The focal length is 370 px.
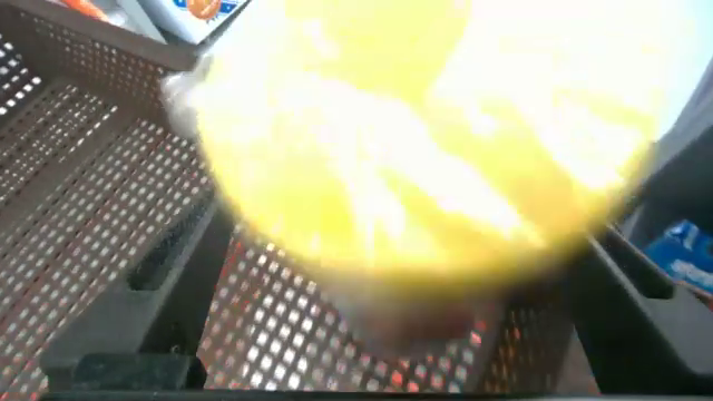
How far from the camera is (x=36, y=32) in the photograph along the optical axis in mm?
332

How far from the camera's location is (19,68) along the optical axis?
0.36 metres

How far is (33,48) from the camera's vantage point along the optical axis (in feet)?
1.14

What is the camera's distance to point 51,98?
1.199 feet

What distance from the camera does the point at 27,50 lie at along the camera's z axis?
354 mm

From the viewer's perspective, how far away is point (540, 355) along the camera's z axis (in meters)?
0.18
